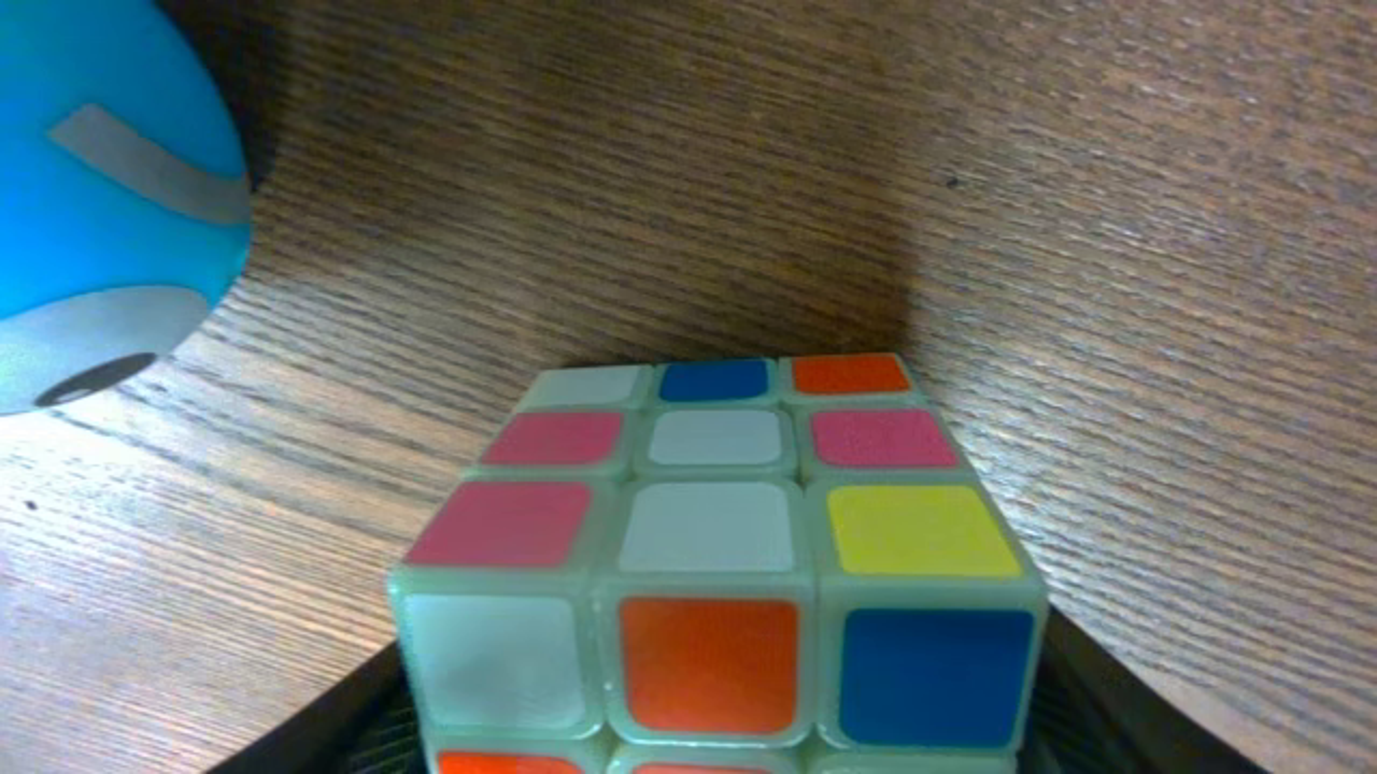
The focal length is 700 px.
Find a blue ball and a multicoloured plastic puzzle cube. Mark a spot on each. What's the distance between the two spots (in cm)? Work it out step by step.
Blue ball: pixel (121, 158), depth ~ 7.1 cm
Multicoloured plastic puzzle cube: pixel (715, 572), depth ~ 6.2 cm
Offset across the image ~ 7.2 cm
Depth offset = 7.1 - 6.2 = 0.9 cm
Straight-line distance = sqrt(offset across the image**2 + depth offset**2) = sqrt(7.2**2 + 0.9**2) = 7.3 cm
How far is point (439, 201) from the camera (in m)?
0.106
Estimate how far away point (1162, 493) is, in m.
0.111
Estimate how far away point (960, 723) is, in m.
0.065
